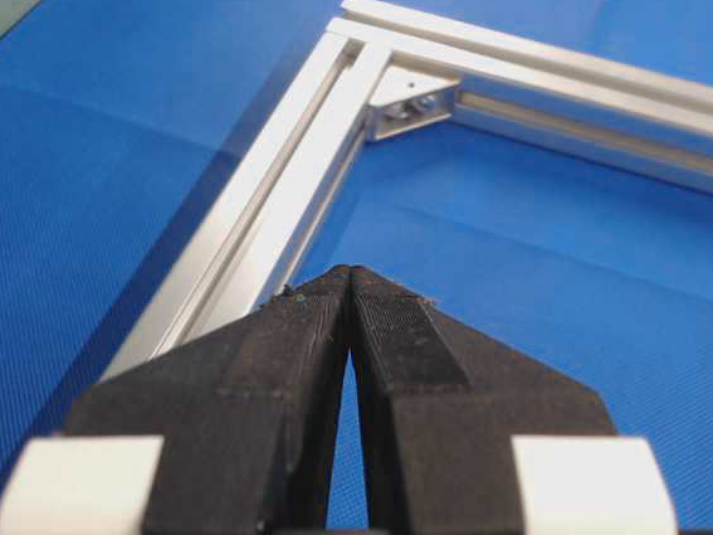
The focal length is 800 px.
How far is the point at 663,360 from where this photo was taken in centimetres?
26.7

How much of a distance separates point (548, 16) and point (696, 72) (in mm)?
72

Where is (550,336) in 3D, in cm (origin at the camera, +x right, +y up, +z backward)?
(6.5, -2.3, -27.0)

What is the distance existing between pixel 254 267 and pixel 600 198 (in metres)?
0.142

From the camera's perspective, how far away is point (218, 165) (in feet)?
1.016

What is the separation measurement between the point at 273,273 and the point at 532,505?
0.644 ft

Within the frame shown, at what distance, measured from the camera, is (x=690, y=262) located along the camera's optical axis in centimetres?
29.4

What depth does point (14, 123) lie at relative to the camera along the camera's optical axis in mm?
317

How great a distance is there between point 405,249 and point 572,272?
6.0 cm

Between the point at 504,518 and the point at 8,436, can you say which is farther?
the point at 8,436

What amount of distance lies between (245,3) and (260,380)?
32.7 centimetres

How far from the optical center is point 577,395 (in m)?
0.078

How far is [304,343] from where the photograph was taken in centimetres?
10.2

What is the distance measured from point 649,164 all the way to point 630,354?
0.086 meters

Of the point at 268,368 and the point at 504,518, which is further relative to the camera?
the point at 268,368

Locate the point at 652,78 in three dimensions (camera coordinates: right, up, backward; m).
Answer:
(0.115, 0.074, -0.313)

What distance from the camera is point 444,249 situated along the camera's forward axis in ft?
0.952

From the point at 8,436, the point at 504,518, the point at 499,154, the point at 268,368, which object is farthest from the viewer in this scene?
the point at 499,154

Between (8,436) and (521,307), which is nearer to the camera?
(8,436)

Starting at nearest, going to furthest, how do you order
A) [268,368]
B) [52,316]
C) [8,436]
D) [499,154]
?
[268,368] < [8,436] < [52,316] < [499,154]

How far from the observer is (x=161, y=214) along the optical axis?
0.959 ft

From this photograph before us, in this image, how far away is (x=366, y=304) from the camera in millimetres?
123

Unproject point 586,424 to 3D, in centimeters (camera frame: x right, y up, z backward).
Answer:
(2.1, -1.4, -7.4)
